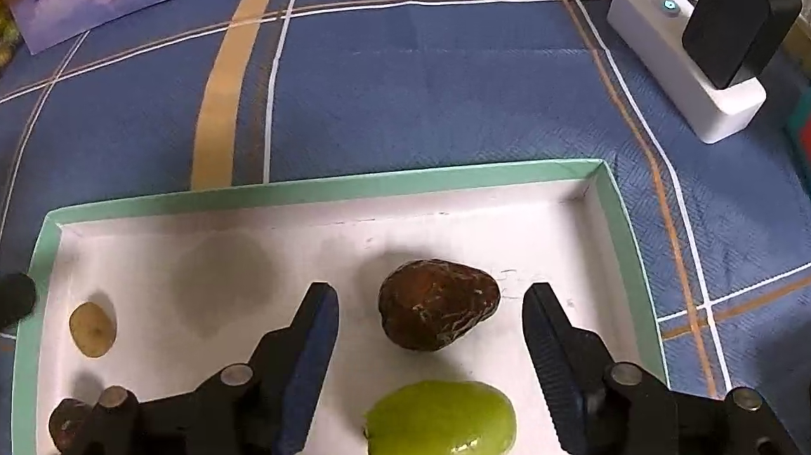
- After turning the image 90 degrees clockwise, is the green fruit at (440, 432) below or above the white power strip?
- above
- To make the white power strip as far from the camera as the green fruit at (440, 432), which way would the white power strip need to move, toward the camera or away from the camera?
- toward the camera
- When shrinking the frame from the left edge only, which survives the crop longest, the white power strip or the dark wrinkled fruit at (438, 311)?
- the white power strip
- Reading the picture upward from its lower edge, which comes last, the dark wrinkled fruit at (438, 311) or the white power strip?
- the white power strip
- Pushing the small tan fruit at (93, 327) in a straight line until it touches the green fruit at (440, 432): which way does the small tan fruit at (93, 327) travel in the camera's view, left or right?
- right
